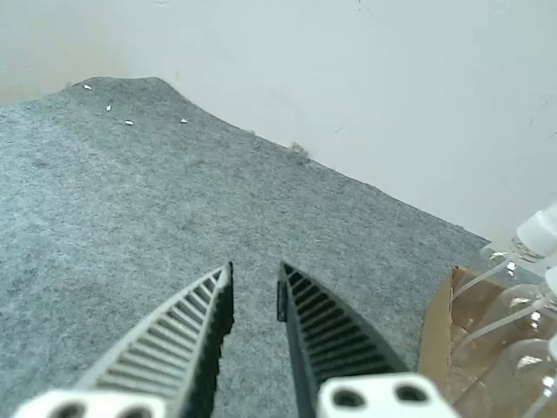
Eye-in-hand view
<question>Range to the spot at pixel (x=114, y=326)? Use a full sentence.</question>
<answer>The spot at pixel (x=114, y=326) lies at roughly 22.5 centimeters from the camera.</answer>
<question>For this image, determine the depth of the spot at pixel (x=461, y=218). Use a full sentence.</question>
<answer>Looking through the camera, the spot at pixel (x=461, y=218) is about 44.7 centimeters away.</answer>
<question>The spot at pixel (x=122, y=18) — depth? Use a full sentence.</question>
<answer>In camera coordinates, the spot at pixel (x=122, y=18) has a depth of 48.1 centimeters.</answer>
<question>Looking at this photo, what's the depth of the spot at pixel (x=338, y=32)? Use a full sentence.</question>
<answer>The range from the camera to the spot at pixel (x=338, y=32) is 40.6 centimeters.</answer>
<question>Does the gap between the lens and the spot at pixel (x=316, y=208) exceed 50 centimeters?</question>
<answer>no</answer>
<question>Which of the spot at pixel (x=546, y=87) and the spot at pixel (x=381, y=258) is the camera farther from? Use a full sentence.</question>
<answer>Of the spot at pixel (x=546, y=87) and the spot at pixel (x=381, y=258), the one sitting further away is the spot at pixel (x=546, y=87).</answer>
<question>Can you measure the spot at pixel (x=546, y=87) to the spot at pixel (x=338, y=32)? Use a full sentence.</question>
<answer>The estimated distance from the spot at pixel (x=338, y=32) to the spot at pixel (x=546, y=87) is 21.0 centimeters.</answer>
